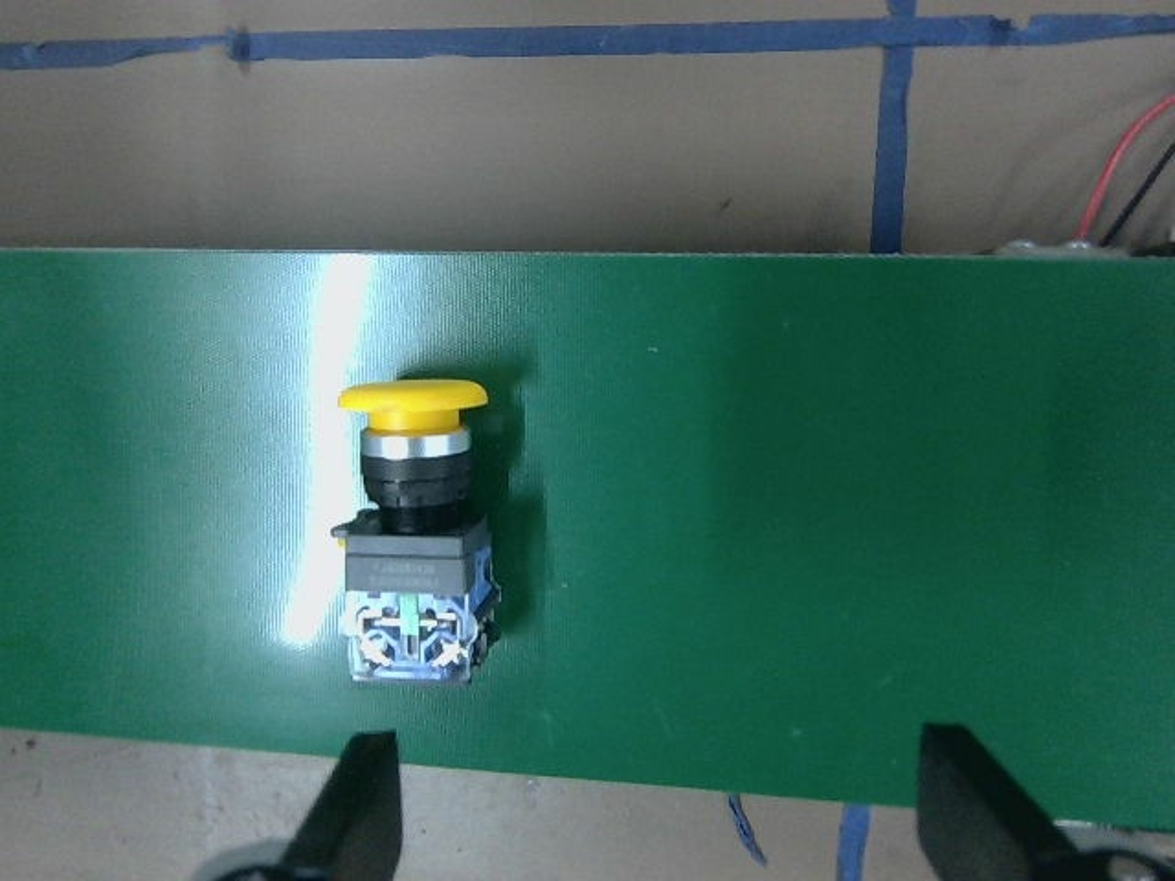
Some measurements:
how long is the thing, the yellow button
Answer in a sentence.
Judging from the image, the yellow button is about 3.7 centimeters long.
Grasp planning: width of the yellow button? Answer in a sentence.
The yellow button is roughly 1.4 centimeters across.
